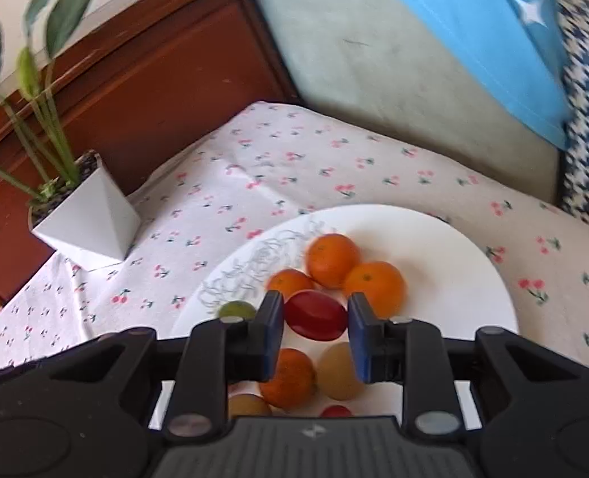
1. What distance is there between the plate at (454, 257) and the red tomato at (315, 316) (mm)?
115 mm
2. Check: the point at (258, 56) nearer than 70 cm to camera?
Yes
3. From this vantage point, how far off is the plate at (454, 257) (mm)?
220 mm
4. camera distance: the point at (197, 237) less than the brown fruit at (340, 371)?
No
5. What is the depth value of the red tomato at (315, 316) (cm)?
13.8 cm
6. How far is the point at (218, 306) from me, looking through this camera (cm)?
27.2 cm
